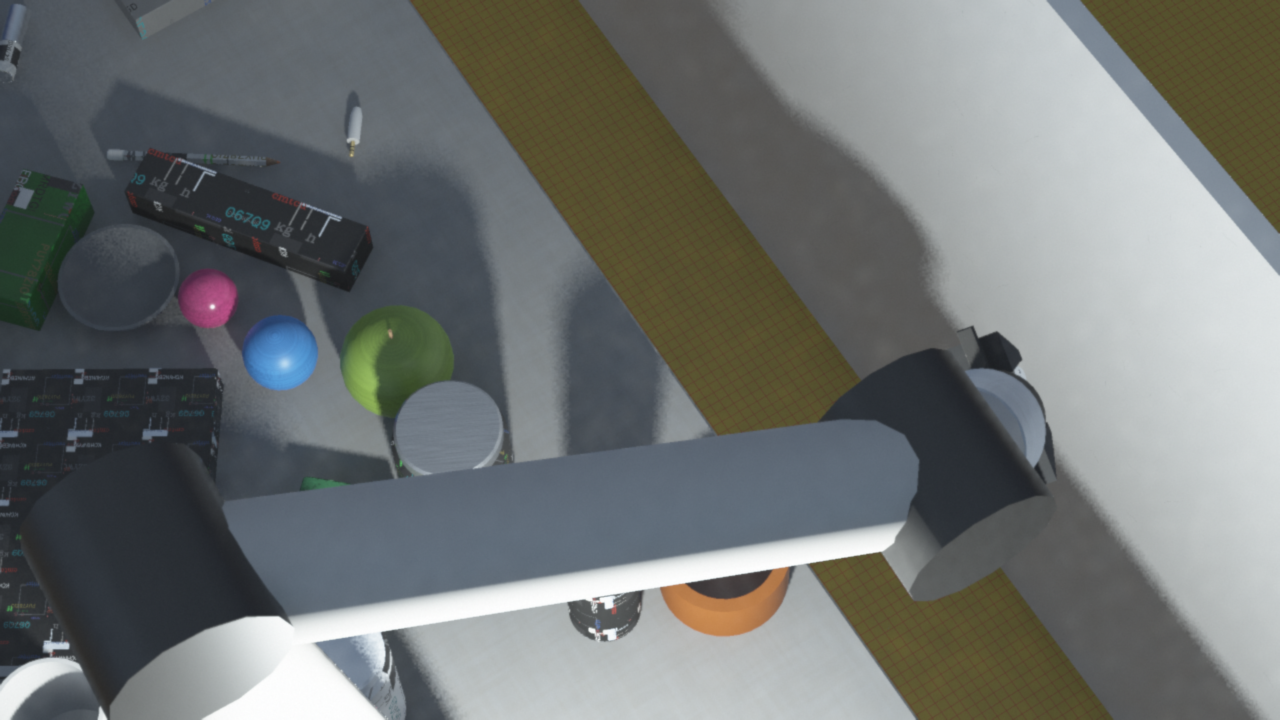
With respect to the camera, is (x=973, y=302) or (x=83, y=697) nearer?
(x=83, y=697)

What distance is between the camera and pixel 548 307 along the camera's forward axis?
6.637 feet

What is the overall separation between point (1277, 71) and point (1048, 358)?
79.7 centimetres

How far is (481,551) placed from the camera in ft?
4.170

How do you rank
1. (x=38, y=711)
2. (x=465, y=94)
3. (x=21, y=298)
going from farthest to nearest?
(x=465, y=94), (x=21, y=298), (x=38, y=711)

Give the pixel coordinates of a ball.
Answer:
[208, 298]

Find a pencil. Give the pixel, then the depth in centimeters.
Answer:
(196, 158), 208.2 centimeters

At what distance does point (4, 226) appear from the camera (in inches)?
79.33

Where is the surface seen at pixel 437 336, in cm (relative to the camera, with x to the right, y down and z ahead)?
(-15.0, -1.7, 194.1)

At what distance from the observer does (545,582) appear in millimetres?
1295

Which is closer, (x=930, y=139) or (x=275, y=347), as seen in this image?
(x=275, y=347)

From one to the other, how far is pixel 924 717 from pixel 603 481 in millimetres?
1275

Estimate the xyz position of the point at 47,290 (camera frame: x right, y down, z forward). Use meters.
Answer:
(-0.455, -0.053, 2.016)

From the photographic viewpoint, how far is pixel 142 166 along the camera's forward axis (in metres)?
2.049

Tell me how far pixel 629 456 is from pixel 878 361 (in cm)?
129.7

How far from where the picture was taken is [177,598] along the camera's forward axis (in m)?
1.183

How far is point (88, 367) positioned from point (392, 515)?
2.664ft

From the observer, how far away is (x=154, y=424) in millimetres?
1953

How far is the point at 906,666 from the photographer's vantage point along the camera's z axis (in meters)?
2.544
